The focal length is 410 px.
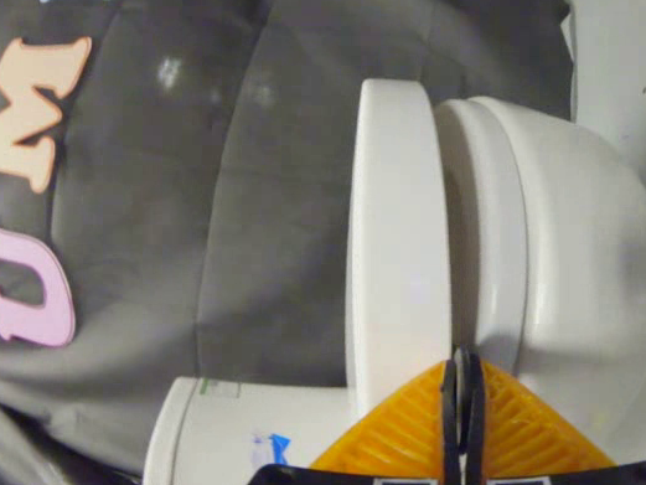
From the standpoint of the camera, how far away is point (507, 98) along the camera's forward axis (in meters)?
0.704

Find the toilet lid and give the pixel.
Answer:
(397, 243)

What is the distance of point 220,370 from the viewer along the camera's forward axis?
74.2 centimetres

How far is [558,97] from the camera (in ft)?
2.292

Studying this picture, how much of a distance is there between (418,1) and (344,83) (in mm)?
266

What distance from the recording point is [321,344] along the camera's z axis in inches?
29.39

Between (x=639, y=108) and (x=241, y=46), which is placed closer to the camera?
(x=639, y=108)

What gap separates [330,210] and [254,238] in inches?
5.87

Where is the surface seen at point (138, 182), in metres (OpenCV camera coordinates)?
(-0.362, -0.114, 0.712)

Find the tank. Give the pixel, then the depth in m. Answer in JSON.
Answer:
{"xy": [225, 454], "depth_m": 0.408}

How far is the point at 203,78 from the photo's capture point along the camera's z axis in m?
0.707

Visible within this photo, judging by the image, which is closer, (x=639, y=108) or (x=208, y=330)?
(x=639, y=108)

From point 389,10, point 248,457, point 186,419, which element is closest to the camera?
point 248,457

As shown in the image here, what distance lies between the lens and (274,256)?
732 millimetres

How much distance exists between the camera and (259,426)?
45.4cm

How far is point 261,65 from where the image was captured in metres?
0.711

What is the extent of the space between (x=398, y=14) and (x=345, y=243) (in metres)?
0.536

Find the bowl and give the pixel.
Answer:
[572, 257]

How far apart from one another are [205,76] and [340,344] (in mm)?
628

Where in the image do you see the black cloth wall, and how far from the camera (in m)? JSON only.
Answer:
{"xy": [186, 159], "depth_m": 0.715}

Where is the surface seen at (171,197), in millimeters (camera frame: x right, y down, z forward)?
(-288, -85, 718)
